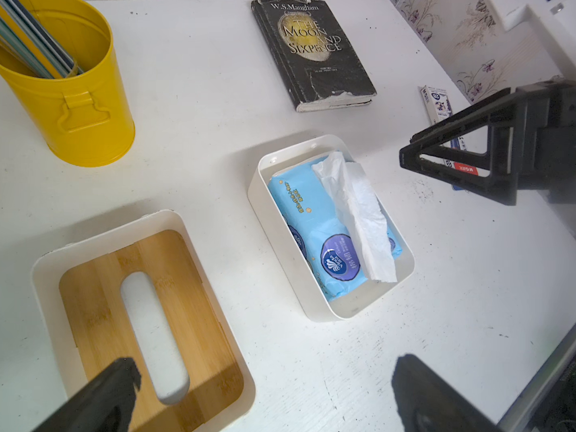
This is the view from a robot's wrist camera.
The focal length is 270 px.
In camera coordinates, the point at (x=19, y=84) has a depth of 189 mm.
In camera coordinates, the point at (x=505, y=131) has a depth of 184 mm.
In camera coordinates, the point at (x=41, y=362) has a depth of 214 mm.
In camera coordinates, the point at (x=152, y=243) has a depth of 271 mm.
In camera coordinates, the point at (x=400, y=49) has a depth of 583 mm.
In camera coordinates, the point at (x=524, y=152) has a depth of 180 mm.
